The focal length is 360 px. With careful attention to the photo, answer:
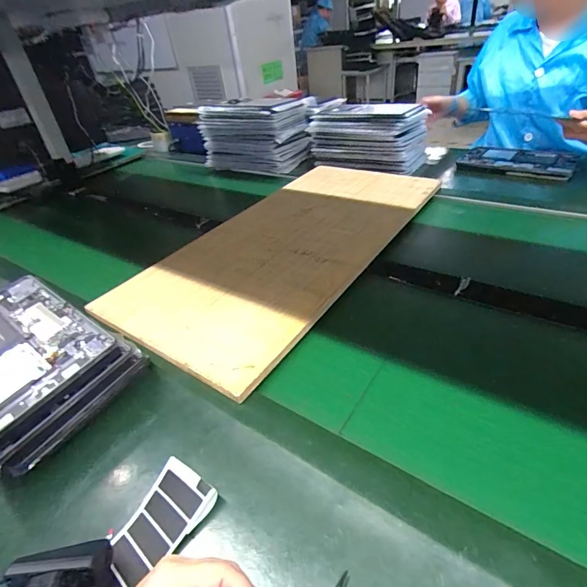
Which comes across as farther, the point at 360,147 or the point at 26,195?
the point at 26,195

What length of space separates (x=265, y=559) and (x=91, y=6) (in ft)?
4.583

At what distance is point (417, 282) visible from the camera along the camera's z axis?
1.909ft

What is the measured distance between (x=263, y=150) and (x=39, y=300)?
28.36 inches

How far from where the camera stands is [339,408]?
1.372ft

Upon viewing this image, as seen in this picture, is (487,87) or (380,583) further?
(487,87)

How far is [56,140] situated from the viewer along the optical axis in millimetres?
1099

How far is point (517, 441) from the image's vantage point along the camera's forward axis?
0.364m

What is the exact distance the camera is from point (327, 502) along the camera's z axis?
0.333 metres

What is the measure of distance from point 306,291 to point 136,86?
105.4 centimetres

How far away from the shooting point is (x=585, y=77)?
0.907 m

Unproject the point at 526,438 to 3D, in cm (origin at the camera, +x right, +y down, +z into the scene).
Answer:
(23.5, 14.6, 36.5)

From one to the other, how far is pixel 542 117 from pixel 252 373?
108.9 cm

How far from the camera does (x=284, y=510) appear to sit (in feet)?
1.093

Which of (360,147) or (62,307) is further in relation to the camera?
(360,147)

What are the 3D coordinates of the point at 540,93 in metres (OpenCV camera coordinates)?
(0.665, -0.537, 0.977)

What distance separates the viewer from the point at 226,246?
0.708 metres

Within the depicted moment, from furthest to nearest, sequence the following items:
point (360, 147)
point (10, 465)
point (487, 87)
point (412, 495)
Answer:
point (487, 87) > point (360, 147) > point (10, 465) > point (412, 495)

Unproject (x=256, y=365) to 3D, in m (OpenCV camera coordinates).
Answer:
(-0.045, 0.089, 0.449)

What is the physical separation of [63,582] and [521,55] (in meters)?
1.399

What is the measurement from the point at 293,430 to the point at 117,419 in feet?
0.710

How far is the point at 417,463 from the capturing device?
35.9 cm

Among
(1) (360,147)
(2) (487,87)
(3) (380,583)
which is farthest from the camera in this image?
(2) (487,87)
